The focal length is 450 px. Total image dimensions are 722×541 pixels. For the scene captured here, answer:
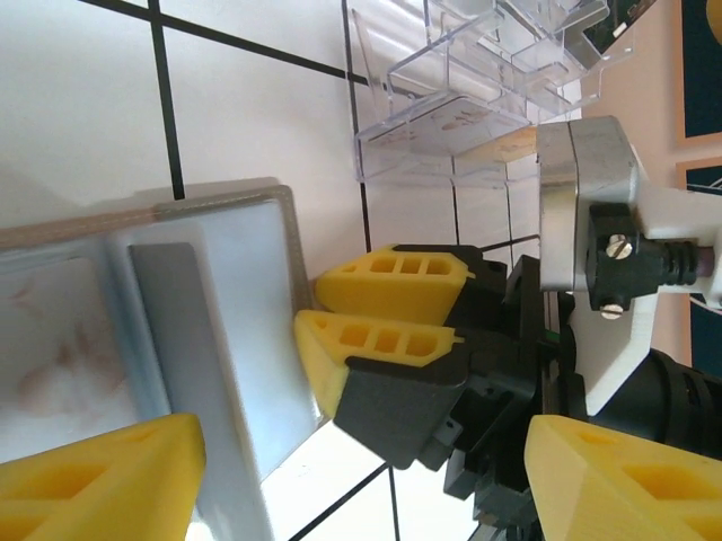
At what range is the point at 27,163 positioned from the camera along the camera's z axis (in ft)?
0.38

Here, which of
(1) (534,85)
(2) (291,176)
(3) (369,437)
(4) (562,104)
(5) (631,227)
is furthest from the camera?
(4) (562,104)

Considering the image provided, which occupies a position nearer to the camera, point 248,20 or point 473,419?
point 473,419

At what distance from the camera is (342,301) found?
193mm

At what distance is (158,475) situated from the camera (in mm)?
76

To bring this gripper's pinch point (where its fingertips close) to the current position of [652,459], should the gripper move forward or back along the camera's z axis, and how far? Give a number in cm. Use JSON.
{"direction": "back", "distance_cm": 2.3}

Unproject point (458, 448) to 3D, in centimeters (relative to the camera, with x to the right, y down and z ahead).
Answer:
(3.5, 6.2, 15.7)

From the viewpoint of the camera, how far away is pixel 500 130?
0.834 ft

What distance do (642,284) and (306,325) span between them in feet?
0.35

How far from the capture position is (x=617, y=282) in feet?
0.36

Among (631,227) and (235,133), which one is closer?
(631,227)

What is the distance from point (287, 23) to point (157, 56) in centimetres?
6.6

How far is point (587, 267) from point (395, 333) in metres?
0.07

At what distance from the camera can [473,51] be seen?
0.655ft

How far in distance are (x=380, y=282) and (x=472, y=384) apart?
0.195ft

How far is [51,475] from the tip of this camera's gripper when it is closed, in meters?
0.06

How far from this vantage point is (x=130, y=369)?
125 millimetres

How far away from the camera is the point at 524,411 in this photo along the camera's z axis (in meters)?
0.14

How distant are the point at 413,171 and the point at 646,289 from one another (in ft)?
0.55

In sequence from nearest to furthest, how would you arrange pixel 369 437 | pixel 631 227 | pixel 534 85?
1. pixel 631 227
2. pixel 369 437
3. pixel 534 85

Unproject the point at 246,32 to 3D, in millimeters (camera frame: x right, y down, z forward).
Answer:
(-43, -92, 169)

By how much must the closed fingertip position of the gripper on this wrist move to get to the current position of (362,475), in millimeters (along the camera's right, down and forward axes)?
(0, 66, 126)

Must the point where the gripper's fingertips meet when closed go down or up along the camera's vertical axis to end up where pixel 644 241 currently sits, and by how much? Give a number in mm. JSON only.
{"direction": "up", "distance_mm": 42}

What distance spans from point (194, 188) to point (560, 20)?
0.22 metres

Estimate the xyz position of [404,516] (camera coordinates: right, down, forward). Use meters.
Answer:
(0.026, 0.137, 0.248)

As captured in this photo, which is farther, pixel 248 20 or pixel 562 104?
pixel 562 104

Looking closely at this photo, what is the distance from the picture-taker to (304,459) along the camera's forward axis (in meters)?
0.19
